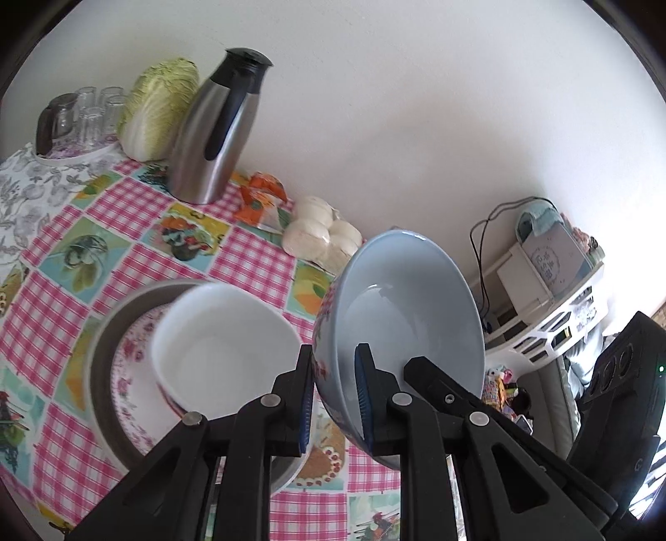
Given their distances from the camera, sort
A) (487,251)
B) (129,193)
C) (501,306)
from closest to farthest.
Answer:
(129,193), (487,251), (501,306)

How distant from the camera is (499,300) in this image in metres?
0.87

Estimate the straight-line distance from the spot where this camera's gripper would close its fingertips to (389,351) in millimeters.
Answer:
38

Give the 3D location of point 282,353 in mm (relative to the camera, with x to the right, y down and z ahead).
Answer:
(-43, 58, 215)

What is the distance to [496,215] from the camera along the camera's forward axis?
60.0cm

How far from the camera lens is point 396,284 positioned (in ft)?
0.51

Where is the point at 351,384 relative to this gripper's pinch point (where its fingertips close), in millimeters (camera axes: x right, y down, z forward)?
(10, 16, -6)

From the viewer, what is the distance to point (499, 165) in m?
0.49

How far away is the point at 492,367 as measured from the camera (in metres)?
0.64

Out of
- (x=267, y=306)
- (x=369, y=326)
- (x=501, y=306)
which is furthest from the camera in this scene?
(x=501, y=306)

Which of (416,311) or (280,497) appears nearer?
(416,311)

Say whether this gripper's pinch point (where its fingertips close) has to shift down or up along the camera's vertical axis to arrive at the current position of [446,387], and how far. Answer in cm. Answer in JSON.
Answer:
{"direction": "down", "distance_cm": 1.9}

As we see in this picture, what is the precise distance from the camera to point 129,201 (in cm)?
30.5

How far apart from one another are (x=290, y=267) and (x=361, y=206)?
0.955 ft

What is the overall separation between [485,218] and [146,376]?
2.625 feet

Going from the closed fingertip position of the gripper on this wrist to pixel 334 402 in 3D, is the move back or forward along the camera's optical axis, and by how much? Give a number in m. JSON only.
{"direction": "back", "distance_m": 0.041}

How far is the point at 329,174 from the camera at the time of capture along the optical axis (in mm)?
559

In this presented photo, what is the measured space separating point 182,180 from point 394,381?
44.2cm

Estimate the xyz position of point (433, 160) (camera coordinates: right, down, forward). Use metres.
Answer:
(0.238, -0.295, 0.517)

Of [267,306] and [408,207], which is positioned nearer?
[267,306]

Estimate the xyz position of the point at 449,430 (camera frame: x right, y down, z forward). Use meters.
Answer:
(0.038, 0.046, 0.066)

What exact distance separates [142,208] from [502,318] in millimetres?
1219

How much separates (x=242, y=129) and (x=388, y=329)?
1.245 ft

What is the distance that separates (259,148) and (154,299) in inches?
17.19

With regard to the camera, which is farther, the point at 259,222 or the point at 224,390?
the point at 259,222

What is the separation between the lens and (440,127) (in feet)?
1.49

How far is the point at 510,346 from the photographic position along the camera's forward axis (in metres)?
0.54
